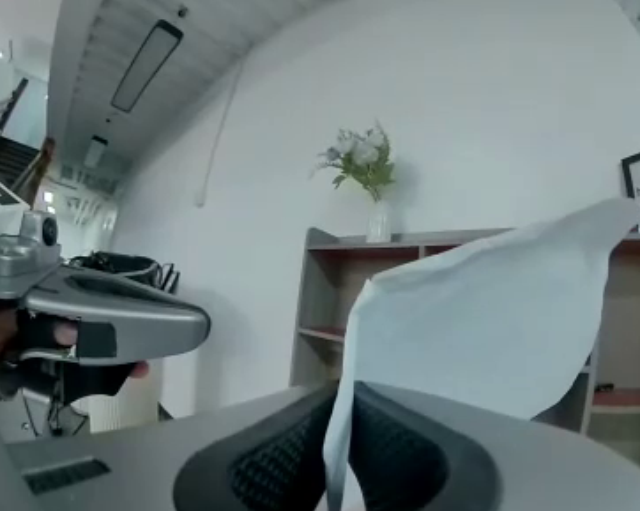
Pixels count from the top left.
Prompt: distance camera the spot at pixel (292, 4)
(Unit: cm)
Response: That's 136.4 centimeters.

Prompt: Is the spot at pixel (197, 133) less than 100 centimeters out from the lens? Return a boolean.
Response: False

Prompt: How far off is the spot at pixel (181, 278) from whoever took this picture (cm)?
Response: Approximately 147.7 centimeters.

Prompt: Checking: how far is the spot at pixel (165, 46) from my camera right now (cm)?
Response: It's about 135.0 centimeters away.

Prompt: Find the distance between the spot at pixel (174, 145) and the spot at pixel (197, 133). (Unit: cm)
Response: About 51.0 centimeters apart.

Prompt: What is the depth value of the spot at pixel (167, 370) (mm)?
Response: That's 1415 millimeters.

